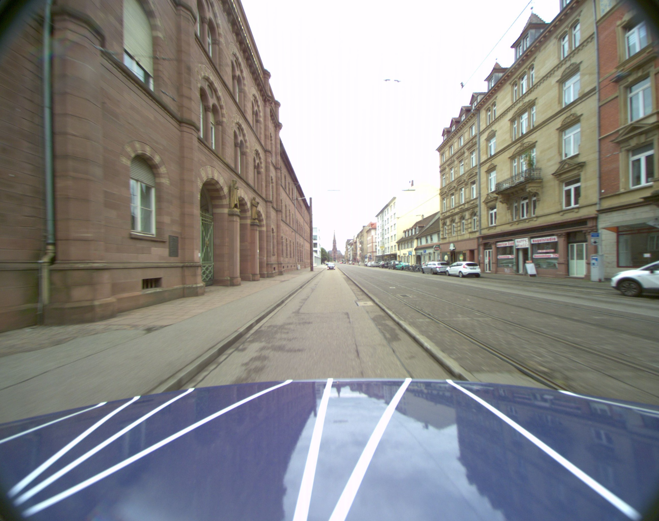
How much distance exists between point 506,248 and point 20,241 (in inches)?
1178

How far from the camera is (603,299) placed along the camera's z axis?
8565mm

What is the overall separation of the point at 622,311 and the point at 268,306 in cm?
1092

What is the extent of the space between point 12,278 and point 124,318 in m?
2.29

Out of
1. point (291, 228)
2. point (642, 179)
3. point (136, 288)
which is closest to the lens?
point (136, 288)

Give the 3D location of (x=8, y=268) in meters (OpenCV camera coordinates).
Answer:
(-6.90, 0.11, 4.96)

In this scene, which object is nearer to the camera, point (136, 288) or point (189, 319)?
point (189, 319)

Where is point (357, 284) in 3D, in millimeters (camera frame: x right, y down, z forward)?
(1798, 1444, 15500)

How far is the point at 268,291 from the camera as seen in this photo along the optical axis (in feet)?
42.1

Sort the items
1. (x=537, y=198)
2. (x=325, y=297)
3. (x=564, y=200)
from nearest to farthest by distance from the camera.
1. (x=325, y=297)
2. (x=564, y=200)
3. (x=537, y=198)

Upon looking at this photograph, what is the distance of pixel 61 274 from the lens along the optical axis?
5.23 m

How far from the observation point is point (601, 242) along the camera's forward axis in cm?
1400

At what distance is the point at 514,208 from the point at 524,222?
209 centimetres

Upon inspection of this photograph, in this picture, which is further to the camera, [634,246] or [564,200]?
[564,200]

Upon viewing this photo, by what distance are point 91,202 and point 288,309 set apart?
19.8 ft

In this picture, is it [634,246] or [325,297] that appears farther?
[634,246]

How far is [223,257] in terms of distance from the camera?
13805 millimetres

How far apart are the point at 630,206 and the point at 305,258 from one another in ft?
167

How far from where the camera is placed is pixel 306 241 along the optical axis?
200ft

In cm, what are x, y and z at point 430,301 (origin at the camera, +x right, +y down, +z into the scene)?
(365, 140, 852)

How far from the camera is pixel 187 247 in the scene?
9.65m

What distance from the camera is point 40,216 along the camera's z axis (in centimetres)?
550

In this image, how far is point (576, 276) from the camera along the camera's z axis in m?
15.4
